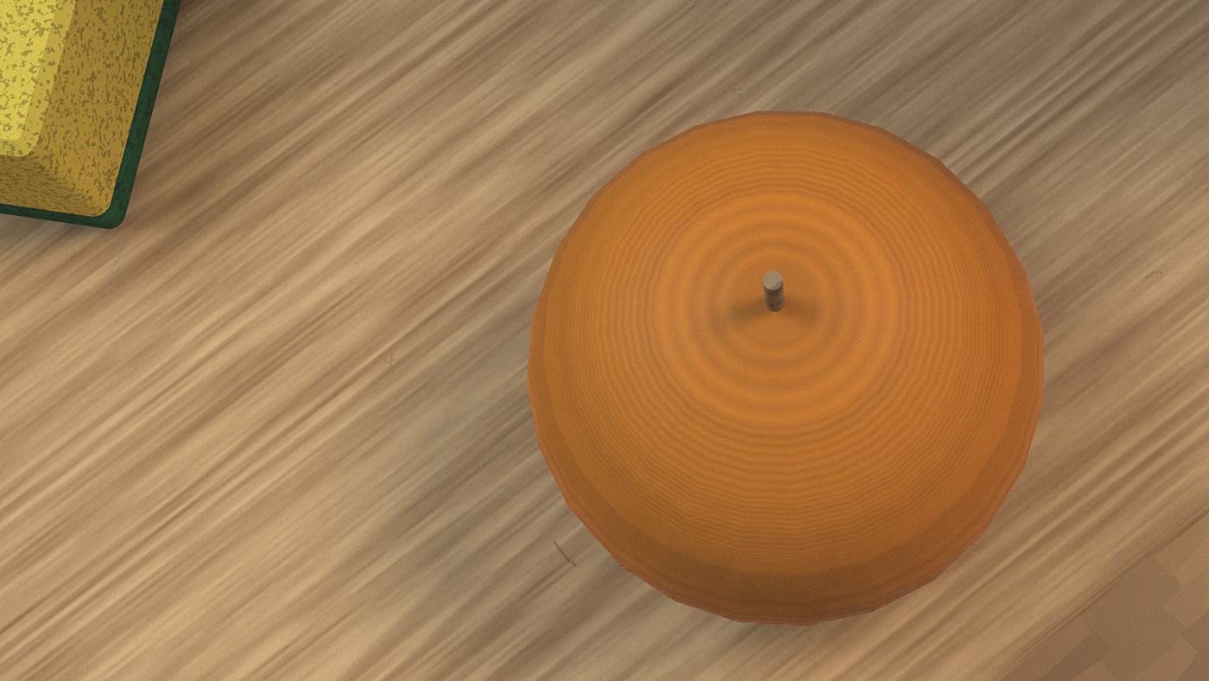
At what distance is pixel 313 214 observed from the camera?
31.6cm

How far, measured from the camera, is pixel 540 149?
31.3 cm

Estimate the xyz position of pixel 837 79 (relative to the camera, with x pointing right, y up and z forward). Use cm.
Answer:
(4.1, 4.6, 31.0)

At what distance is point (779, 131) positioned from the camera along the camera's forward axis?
0.245 m

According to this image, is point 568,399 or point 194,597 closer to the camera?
point 568,399

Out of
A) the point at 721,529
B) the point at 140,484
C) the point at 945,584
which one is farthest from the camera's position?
the point at 140,484

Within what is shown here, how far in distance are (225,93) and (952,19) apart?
133 mm

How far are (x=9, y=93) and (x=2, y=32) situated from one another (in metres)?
0.011

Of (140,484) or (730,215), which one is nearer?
(730,215)

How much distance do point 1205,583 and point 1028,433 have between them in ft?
2.568

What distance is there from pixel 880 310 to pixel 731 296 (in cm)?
1.9

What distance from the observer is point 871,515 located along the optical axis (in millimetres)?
231

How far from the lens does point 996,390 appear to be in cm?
23.5

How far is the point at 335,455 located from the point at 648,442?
0.089 metres

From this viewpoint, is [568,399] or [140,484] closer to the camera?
[568,399]

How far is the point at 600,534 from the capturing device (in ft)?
0.822

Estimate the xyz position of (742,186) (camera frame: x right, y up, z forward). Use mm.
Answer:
(19, 21, 236)

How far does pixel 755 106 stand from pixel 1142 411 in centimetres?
8.4

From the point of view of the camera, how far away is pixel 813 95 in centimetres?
31.0

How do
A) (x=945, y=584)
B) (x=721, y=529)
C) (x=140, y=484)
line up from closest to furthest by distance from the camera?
1. (x=721, y=529)
2. (x=945, y=584)
3. (x=140, y=484)

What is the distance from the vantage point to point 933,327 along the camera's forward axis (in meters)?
0.230

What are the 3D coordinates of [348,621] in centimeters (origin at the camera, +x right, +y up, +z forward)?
(-4.3, -4.7, 29.6)

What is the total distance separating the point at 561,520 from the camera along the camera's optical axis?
0.296 m
